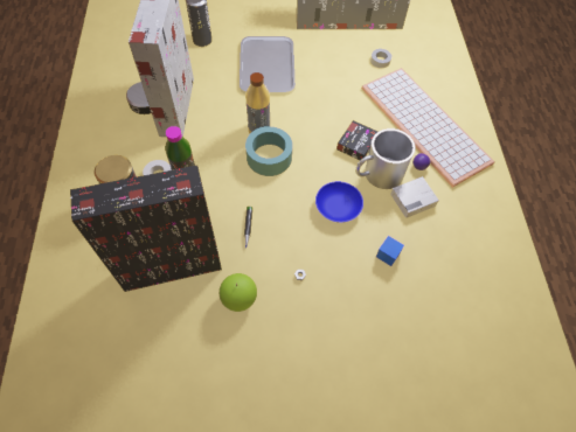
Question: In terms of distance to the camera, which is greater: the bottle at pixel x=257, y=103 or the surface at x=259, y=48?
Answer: the surface at x=259, y=48

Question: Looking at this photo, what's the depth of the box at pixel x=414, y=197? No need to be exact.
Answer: roughly 1.1 meters

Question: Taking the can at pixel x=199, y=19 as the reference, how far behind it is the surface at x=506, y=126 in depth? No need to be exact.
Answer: roughly 1.0 meters

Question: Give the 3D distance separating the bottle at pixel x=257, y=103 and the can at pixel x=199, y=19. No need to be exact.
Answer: roughly 0.3 meters

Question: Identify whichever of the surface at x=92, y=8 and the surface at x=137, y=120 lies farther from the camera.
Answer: the surface at x=92, y=8

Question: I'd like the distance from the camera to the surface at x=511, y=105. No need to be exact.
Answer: roughly 2.3 meters

